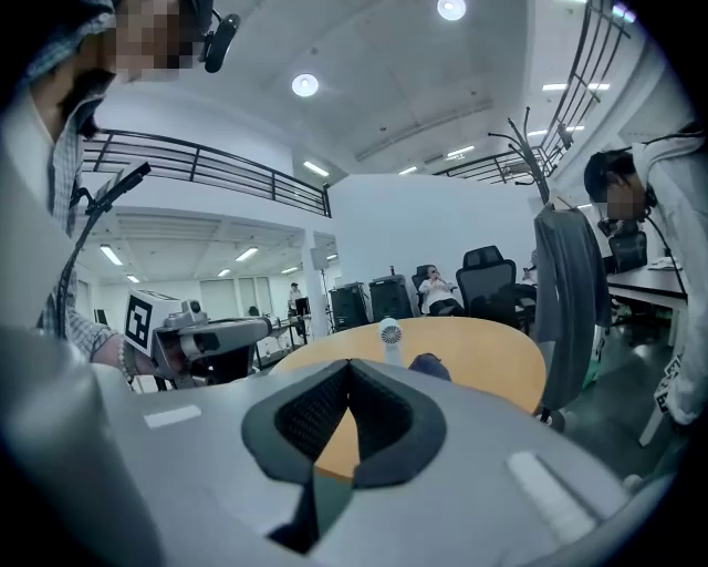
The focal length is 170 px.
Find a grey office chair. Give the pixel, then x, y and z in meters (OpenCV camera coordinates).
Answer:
[488,290], at (1.071, 0.084, 1.118)

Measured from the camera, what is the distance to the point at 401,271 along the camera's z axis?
278.5cm

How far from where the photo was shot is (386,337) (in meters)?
0.36

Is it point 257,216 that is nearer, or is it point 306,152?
point 257,216

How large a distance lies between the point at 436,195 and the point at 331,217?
7.236 feet

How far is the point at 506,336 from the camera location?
0.44 m

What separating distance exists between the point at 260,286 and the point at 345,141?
16.835ft

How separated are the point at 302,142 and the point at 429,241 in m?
3.72

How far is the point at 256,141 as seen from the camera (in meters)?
2.37

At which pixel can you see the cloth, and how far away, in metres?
[430,364], 0.342 metres

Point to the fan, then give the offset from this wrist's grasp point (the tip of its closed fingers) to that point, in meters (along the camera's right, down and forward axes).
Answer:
[391,337], offset (0.092, 0.076, 0.256)

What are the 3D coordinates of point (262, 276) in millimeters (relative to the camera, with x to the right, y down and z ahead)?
(-2986, -127, 5090)

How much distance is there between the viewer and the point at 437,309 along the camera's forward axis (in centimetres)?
196.5

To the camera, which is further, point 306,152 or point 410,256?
point 306,152

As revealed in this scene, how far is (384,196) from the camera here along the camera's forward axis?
9.368 feet

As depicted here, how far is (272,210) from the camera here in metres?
2.39

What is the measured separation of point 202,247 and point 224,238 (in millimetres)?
640

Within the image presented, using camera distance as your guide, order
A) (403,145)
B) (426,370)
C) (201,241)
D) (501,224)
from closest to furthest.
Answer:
(426,370)
(501,224)
(201,241)
(403,145)

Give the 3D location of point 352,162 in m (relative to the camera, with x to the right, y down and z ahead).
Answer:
(-0.045, -3.742, 4.663)

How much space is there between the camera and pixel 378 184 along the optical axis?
2894 mm
